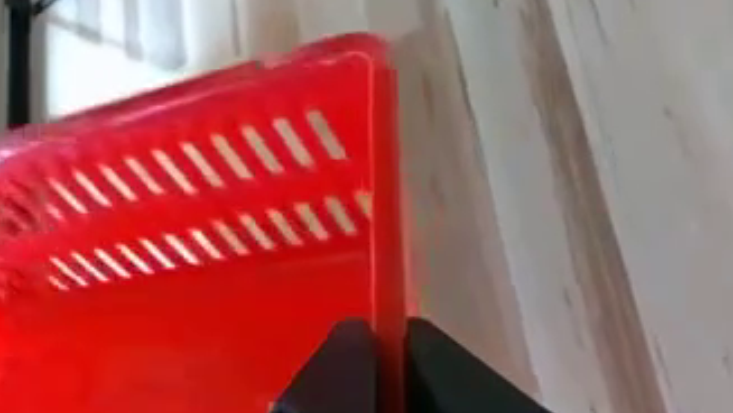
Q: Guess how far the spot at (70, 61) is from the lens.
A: In camera coordinates, the spot at (70, 61) has a depth of 54.9 centimeters.
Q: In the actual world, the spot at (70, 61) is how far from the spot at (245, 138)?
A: Measured point to point, the spot at (70, 61) and the spot at (245, 138) are 47.2 centimeters apart.
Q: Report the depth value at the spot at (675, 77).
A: The depth of the spot at (675, 77) is 27.9 centimeters.
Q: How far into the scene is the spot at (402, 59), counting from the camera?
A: From the lens, the spot at (402, 59) is about 35.9 centimeters away.
